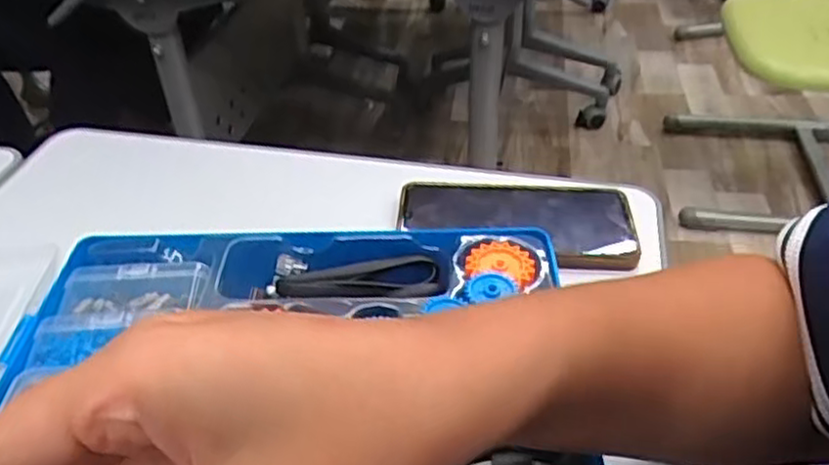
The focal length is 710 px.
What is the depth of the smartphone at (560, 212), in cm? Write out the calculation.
Opposite edges: (398, 224), (636, 231)
Actual size parallel to the image plane ≈ 16.7 cm
Apparent size = sqrt((636 - 398)^2 + (231 - 224)^2) = 238 px
Distance = focal length * actual size / apparent size = 710 * 16.7 / 238 = 49.8 cm
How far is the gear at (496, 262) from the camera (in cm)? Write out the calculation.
Opposite edges: (465, 256), (536, 270)
Actual size parallel to the image plane ≈ 3.8 cm
Apparent size = sqrt((536 - 465)^2 + (270 - 256)^2) = 72 px
Distance = focal length * actual size / apparent size = 710 * 3.8 / 72 = 37.5 cm
